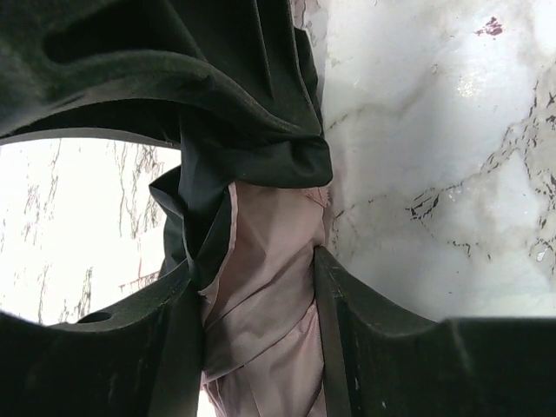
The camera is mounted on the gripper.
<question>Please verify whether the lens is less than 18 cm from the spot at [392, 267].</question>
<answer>yes</answer>
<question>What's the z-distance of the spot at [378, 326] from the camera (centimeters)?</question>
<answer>6.5</answer>
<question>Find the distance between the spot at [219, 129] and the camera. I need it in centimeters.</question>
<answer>11.2</answer>
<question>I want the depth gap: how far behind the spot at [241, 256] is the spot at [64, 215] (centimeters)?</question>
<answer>21.3</answer>
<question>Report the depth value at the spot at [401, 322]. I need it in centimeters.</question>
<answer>6.9</answer>
